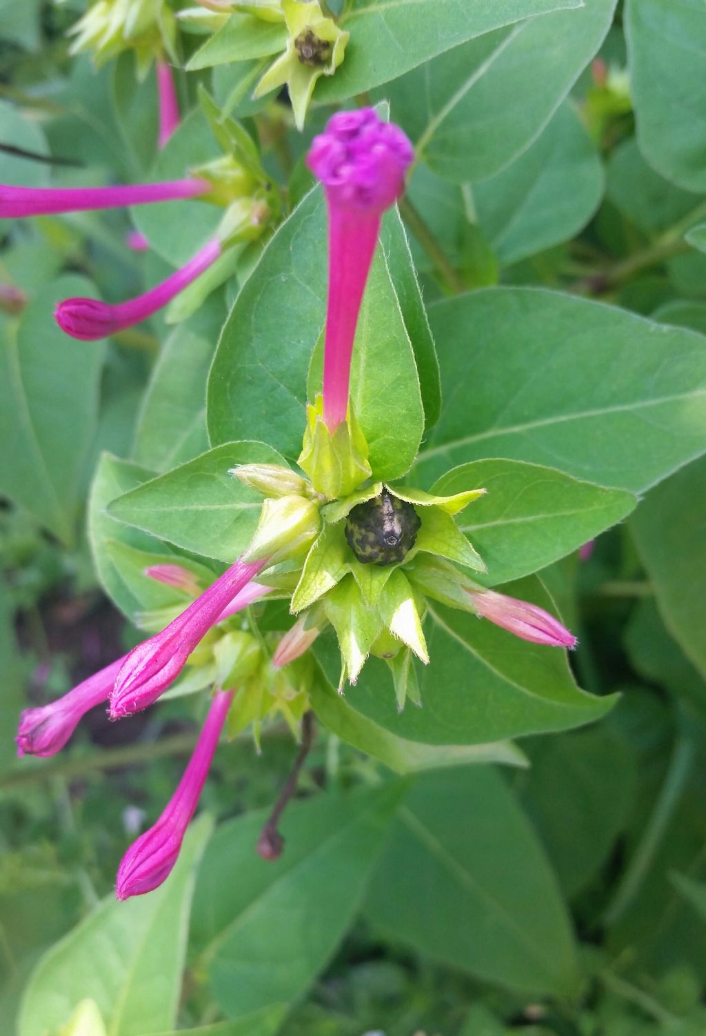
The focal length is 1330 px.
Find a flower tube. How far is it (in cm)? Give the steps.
Location: (353, 229)
Endpoints: (331, 431), (365, 107)
Apparent size = √((365 - 331)² + (431 - 107)²) = 326 px
Physical size ≈ 2.8 cm
Distance from the camera = focal length × physical size / apparent size = 1330 × 2.8 / 326 = 11.4 cm
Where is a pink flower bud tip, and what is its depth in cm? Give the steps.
Location: (175, 813)
Endpoints: (127, 898), (231, 691)
Apparent size = √((231 - 127)² + (898 - 691)²) = 232 px
Physical size ≈ 2.5 cm
Distance from the camera = focal length × physical size / apparent size = 1330 × 2.5 / 232 = 14.3 cm
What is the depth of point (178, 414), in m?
0.19
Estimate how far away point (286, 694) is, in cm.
15.3
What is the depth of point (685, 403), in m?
0.15
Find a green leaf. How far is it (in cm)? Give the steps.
Location: (475, 683)
Endpoints: (332, 683), (614, 697)
Apparent size = √((614 - 332)² + (697 - 683)²) = 282 px
Physical size ≈ 3.2 cm
Distance from the camera = focal length × physical size / apparent size = 1330 × 3.2 / 282 = 15.1 cm
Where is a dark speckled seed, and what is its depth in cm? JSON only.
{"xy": [382, 530], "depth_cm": 13.5}
